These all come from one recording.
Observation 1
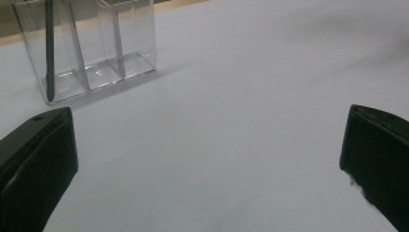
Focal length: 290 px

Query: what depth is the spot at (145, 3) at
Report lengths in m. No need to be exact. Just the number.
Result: 0.28
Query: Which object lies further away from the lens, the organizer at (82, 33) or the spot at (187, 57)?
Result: spot at (187, 57)
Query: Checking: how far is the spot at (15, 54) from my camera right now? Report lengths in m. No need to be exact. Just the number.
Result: 0.35
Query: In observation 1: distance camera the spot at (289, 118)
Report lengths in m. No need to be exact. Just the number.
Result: 0.28
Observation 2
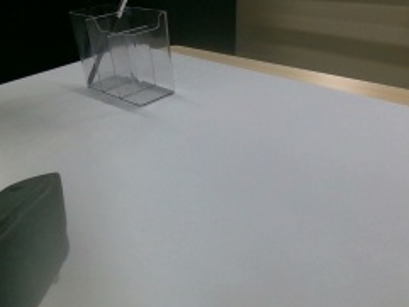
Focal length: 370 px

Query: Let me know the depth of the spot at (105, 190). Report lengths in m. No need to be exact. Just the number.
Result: 0.30
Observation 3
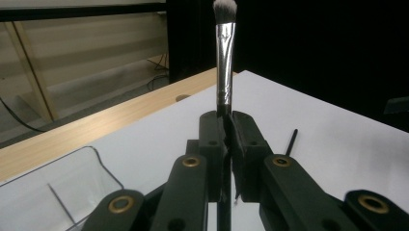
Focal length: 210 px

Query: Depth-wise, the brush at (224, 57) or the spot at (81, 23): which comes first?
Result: brush at (224, 57)
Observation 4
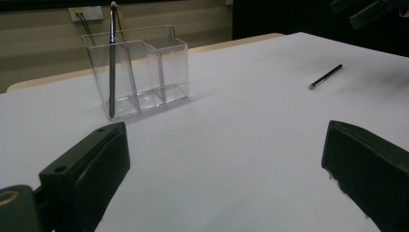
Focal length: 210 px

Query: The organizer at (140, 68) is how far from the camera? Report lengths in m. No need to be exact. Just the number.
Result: 0.27
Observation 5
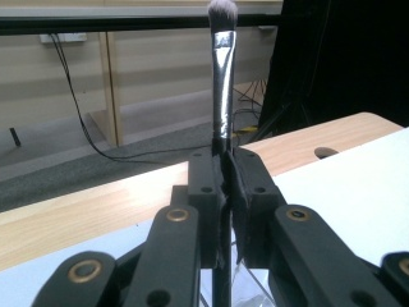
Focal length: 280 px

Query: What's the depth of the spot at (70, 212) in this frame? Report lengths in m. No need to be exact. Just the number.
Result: 0.33
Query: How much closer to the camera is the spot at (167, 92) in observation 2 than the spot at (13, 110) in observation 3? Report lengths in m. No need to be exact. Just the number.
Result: 0.91
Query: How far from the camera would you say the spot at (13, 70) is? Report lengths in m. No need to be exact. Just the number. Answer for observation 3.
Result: 1.10
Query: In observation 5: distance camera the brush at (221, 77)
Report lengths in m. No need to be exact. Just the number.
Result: 0.09
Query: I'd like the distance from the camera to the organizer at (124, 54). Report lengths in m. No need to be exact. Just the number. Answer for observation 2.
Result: 0.42
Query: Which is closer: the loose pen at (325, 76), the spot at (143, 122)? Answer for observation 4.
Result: spot at (143, 122)
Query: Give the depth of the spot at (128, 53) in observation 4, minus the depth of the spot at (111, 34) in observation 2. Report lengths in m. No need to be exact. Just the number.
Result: -0.17
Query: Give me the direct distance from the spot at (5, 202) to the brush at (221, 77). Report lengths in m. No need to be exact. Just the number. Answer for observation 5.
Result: 1.42
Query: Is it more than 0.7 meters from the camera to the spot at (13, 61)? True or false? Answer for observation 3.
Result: true
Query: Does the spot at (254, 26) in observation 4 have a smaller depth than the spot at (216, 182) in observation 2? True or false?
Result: false
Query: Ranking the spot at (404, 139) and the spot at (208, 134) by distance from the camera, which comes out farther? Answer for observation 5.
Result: spot at (208, 134)
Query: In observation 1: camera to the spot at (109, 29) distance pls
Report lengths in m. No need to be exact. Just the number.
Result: 0.27
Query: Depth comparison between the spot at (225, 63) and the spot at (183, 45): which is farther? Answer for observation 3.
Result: spot at (183, 45)
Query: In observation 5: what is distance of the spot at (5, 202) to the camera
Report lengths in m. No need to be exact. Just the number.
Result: 1.18
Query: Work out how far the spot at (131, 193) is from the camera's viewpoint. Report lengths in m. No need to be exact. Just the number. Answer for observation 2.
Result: 0.30
